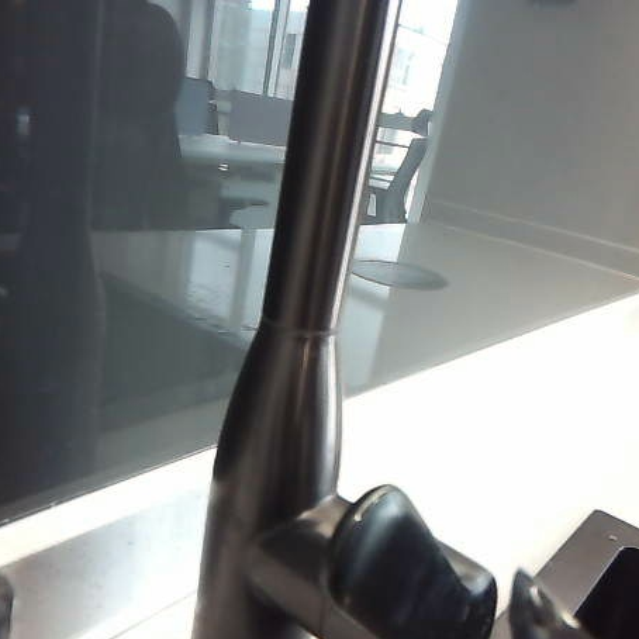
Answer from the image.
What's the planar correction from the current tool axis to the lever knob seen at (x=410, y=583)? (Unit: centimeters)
3 centimetres right, then 2 centimetres down
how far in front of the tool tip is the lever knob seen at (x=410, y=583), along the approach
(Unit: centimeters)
2 centimetres
